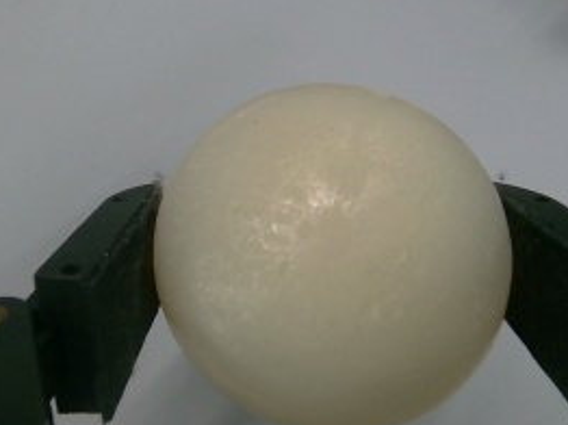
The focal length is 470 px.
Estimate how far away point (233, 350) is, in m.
0.072
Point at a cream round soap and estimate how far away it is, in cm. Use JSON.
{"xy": [332, 235], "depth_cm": 7.3}
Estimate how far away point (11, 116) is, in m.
0.187
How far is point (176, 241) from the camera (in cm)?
7.9
